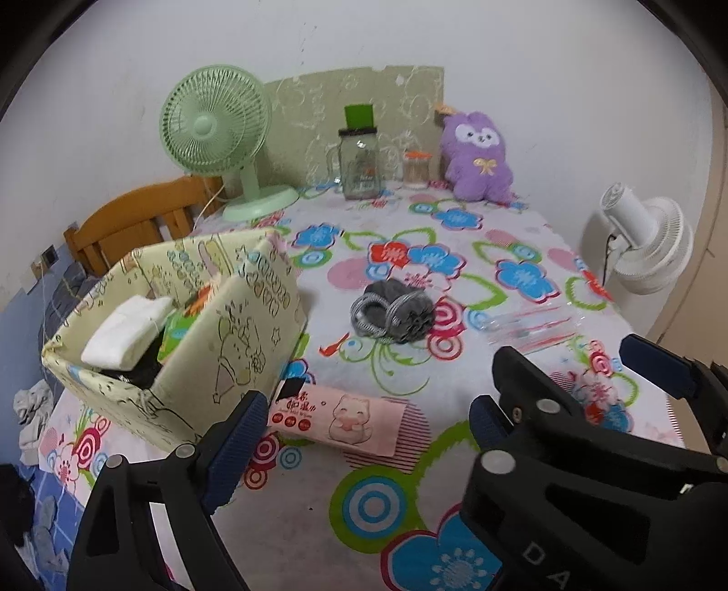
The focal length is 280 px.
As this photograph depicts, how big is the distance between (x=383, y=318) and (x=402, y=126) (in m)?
0.52

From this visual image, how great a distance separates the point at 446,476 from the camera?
0.482 ft

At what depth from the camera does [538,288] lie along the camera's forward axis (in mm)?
271

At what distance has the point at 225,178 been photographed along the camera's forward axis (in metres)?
0.61

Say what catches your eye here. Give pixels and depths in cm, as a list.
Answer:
- yellow fabric storage box [237,336]: 14.6 cm
- folded white cloth [127,331]: 16.6 cm

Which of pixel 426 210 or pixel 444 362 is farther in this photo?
pixel 426 210

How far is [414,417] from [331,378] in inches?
2.76

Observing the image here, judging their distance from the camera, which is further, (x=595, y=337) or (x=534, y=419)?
(x=595, y=337)

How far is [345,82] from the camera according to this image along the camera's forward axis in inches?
17.53

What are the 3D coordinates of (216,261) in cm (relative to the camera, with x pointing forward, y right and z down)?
(21.1, -12.8, -4.8)

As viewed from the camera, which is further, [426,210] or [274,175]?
[274,175]

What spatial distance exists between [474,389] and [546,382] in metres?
0.12

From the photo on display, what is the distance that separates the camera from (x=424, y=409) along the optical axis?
7.25 inches

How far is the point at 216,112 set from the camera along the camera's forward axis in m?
0.31

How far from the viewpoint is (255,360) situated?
16.6cm

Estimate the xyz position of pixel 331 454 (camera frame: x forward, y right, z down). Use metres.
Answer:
(0.165, -0.023, 0.089)

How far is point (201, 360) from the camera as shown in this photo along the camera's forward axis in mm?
116

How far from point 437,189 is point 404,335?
1.429ft
